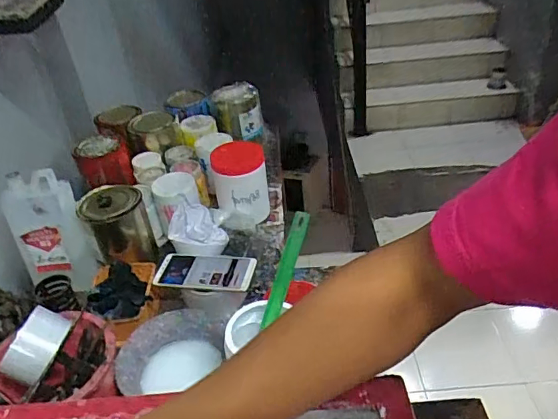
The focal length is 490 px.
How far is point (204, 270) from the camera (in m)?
0.788
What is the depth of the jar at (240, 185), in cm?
95.5
